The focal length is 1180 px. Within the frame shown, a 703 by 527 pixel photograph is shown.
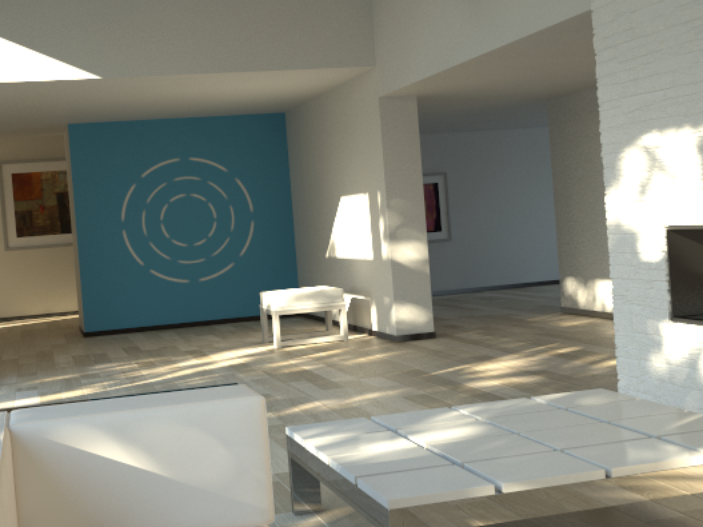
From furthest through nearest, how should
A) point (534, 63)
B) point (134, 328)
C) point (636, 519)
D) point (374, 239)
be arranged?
1. point (134, 328)
2. point (374, 239)
3. point (534, 63)
4. point (636, 519)

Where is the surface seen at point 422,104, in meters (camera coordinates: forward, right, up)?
(10.30, 0.62, 1.38)

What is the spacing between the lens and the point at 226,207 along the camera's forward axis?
41.1ft

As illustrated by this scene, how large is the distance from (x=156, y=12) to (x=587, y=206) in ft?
13.1

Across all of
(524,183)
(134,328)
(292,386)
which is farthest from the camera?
(524,183)

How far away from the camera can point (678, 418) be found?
3764 mm

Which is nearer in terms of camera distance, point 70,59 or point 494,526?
point 494,526

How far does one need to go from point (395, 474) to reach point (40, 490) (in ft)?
3.73

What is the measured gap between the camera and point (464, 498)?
3030 millimetres

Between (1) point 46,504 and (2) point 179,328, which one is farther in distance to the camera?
(2) point 179,328

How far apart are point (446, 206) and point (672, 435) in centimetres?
1088

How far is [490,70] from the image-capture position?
8.08 meters

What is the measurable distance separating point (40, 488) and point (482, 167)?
40.4 feet

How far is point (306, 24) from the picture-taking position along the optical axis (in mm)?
9190

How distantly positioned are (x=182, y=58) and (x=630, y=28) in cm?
457

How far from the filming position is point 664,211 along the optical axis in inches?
197

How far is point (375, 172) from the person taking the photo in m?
9.61

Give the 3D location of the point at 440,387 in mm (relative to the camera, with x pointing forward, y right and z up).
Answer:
(6853, 516, -717)

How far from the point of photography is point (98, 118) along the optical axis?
11.7m

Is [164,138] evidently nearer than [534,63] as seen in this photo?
No

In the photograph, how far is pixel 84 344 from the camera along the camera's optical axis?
1133 centimetres

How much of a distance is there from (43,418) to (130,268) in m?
9.95

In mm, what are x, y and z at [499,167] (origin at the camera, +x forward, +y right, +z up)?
(14488, 1813, 1178)
